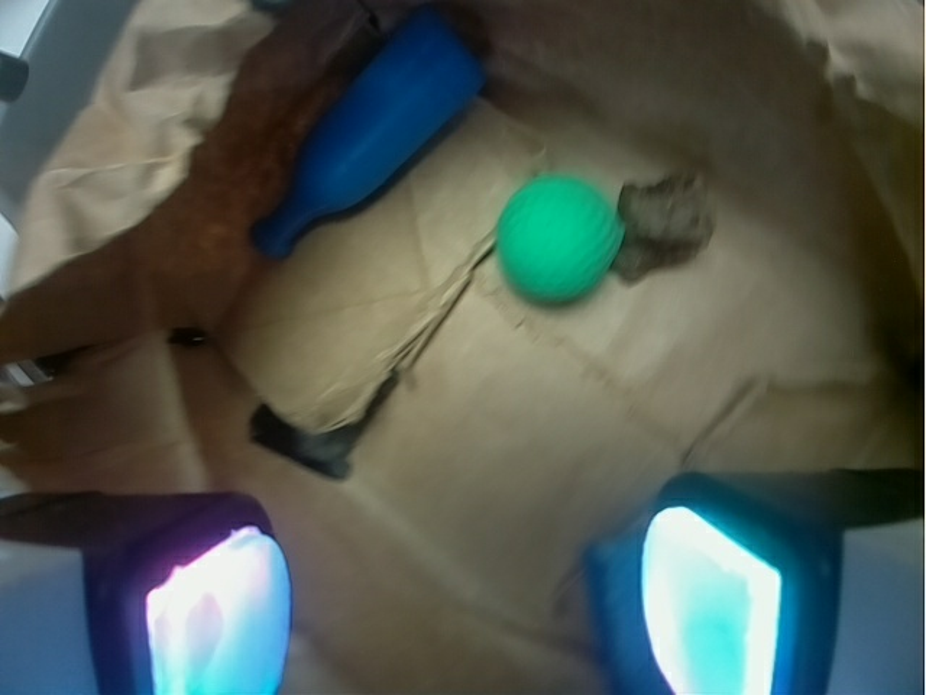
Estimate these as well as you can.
Let me know whether the green ball exceeds 0.08m in width. True or false?
false

What is the depth value of the green ball?
0.142m

